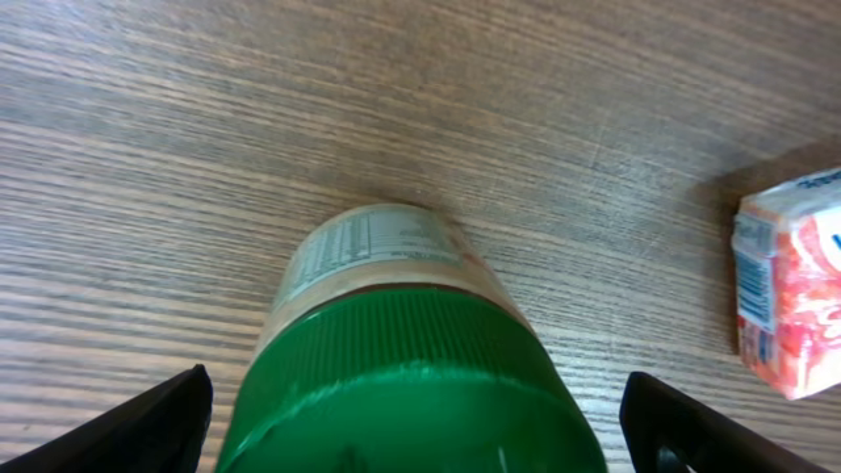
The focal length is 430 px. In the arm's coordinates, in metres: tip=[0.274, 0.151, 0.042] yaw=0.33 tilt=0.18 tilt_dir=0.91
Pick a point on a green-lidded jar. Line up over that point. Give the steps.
Green-lidded jar: at (401, 381)
Spot straight below the gripper: (393, 286)
Error right in the picture ≈ -0.006 m
Error up in the picture ≈ 0.025 m (measured in the arm's xy plane; from this camera angle, the point appears below the landing spot)
Picture right, in the arm's axes = (cos(yaw), sin(yaw)) = (cos(0.33), sin(0.33)) = (0.946, 0.324)
Picture up, in the arm's axes = (-sin(yaw), cos(yaw)) = (-0.324, 0.946)
Move = error right × picture right + error up × picture up = -0.006 × (0.946, 0.324) + 0.025 × (-0.324, 0.946) = (-0.014, 0.022) m
Goal = tip + move = (0.274, 0.151) + (-0.014, 0.022) = (0.260, 0.173) m
Distance to move = √((-0.014)² + 0.022²) = 0.026 m
Lined up before moving (within 0.02 m)? 0.026 ≥ 0.02, so no
